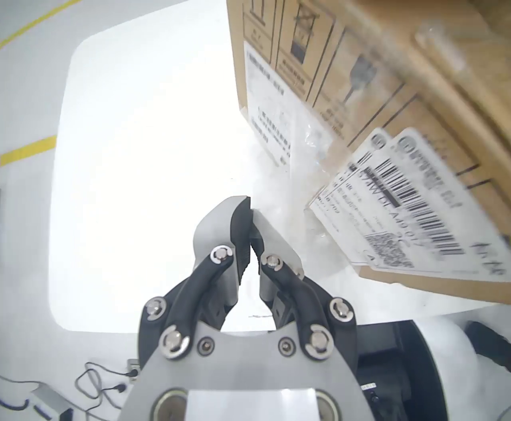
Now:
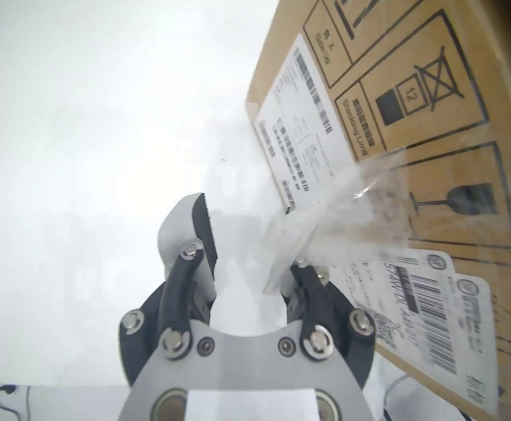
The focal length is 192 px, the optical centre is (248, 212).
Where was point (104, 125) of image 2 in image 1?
[166, 174]
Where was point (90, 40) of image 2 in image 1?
[154, 130]
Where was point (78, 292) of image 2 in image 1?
[159, 269]
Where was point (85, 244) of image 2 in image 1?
[161, 241]
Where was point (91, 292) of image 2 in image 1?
[165, 269]
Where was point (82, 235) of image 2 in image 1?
[159, 236]
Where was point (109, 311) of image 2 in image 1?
[174, 281]
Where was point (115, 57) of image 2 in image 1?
[167, 136]
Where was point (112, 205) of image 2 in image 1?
[173, 217]
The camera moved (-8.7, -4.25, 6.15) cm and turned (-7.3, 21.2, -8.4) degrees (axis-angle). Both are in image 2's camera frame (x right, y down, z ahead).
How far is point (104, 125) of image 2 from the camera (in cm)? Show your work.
Match in image 1: (166, 174)
Lens distortion: too large to triangulate
Depth ≈ 15.9 cm
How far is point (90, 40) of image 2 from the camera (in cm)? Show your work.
Match in image 1: (154, 130)
Lens distortion: too large to triangulate
Depth ≈ 15.5 cm
